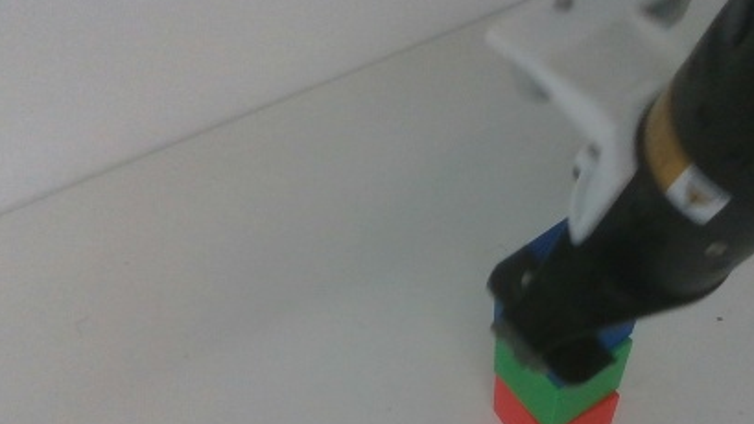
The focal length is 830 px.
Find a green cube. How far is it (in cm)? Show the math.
Pixel: (553, 400)
Endpoints: (507, 387), (616, 387)
Size in pixels = 616 − 507 = 109 px
True size ≈ 5.8 cm
Depth = focal length × true size ÷ size in pixels = 830 × 5.8 ÷ 109 = 44.2 cm
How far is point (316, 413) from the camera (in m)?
0.518
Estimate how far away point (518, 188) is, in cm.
62.3
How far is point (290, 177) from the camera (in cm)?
63.2
